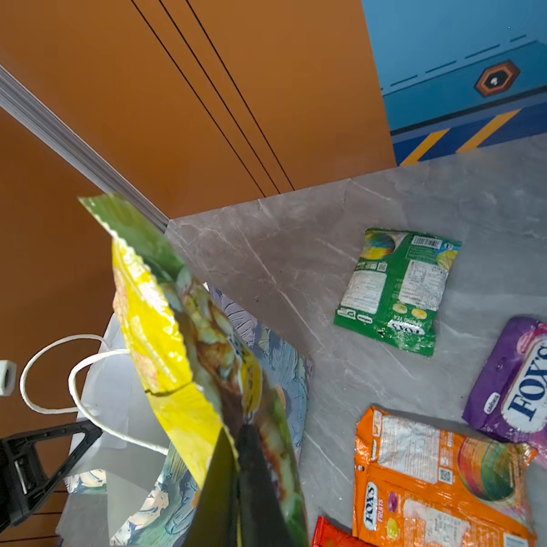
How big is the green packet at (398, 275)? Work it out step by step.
Real size ~ 15.7 cm
Opposite edges: (382, 340), (410, 231)
Size in the image = sqrt((410 - 382)**2 + (340 - 231)**2) = 113 px
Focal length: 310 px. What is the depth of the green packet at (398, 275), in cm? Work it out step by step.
Distance = focal length * real size / size in the image = 310 * 15.7 / 113 = 43.1 cm
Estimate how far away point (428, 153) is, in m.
0.527
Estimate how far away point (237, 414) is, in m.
0.088
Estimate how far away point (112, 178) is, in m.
0.766
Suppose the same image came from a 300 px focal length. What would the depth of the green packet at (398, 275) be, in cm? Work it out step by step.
Distance = focal length * real size / size in the image = 300 * 15.7 / 113 = 41.7 cm
